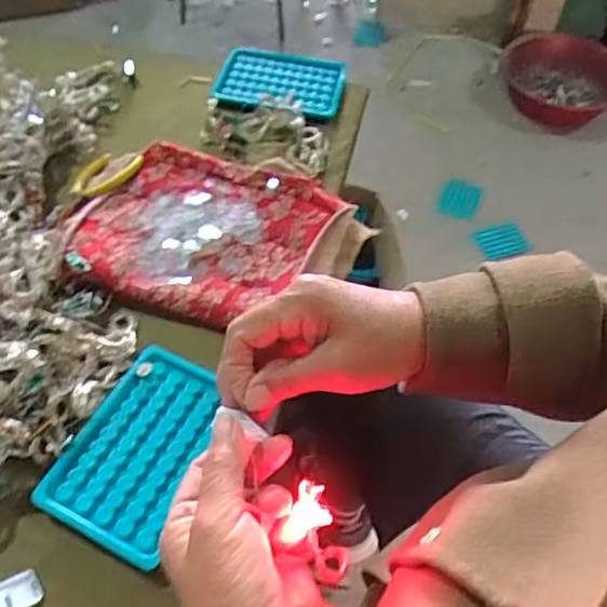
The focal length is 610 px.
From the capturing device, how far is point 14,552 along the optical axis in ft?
1.233

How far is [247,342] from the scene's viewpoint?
0.326 metres

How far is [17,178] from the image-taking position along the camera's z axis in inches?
20.30

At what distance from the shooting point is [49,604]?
35.9cm

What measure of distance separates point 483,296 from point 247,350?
0.434ft

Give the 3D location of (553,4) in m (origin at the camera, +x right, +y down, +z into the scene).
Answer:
(0.669, -0.799, 1.622)

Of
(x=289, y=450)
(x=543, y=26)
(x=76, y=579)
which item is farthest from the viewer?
(x=543, y=26)

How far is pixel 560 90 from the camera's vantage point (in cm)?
170.7

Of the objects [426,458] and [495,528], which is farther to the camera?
[426,458]

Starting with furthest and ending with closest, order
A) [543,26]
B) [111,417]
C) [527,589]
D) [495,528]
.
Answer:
1. [543,26]
2. [111,417]
3. [495,528]
4. [527,589]

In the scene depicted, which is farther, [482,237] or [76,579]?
[482,237]

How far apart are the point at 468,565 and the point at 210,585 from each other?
0.363 feet

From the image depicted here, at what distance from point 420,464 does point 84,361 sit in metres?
0.273

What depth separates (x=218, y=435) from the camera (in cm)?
31.6

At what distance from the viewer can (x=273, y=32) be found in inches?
81.91

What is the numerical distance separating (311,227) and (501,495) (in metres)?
0.299

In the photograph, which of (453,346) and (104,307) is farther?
(104,307)

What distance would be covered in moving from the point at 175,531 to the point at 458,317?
18.5 centimetres

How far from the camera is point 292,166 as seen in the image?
54.6 centimetres

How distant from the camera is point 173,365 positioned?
1.454 feet

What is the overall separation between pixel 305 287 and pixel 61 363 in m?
0.216

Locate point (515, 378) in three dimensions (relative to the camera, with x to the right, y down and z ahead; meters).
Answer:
(0.120, 0.042, 0.341)

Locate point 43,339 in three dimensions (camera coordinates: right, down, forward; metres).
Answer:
(-0.184, 0.026, 0.428)
